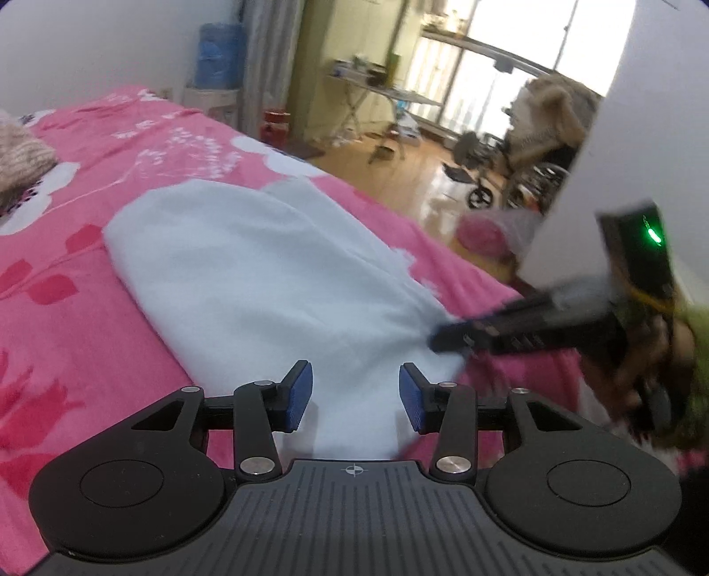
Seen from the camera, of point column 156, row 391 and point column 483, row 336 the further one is point column 483, row 336.
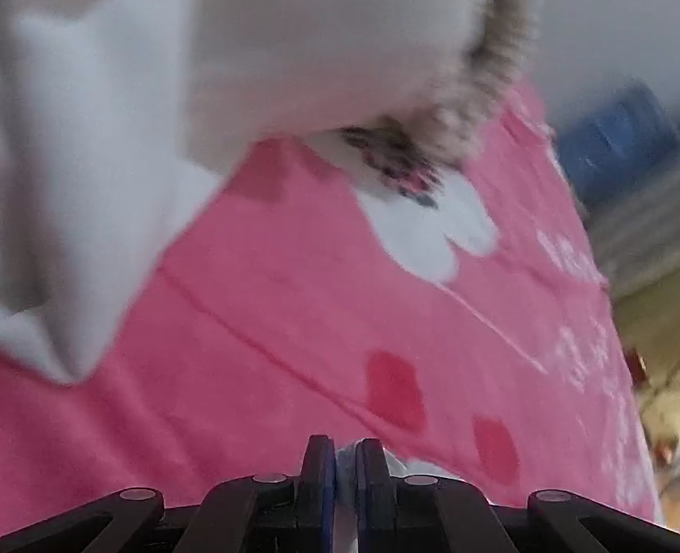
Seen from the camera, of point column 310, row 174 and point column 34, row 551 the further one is point column 310, row 174.
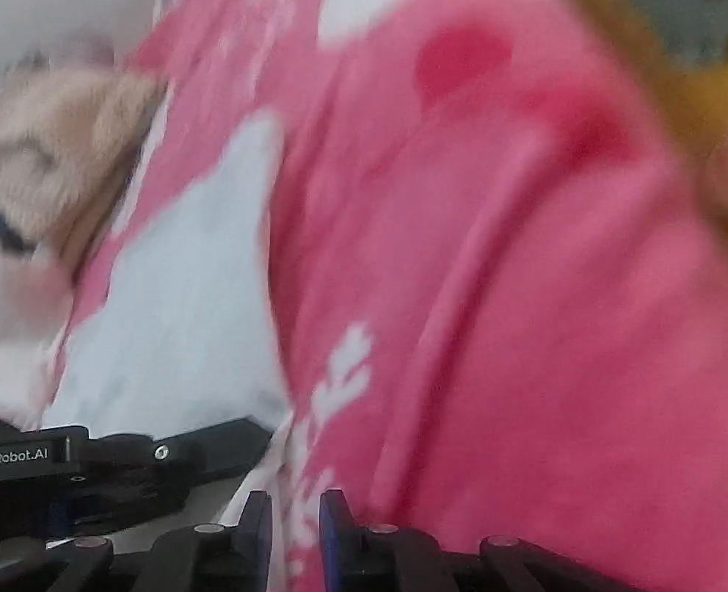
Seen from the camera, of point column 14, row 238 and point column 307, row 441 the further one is point column 14, row 238.
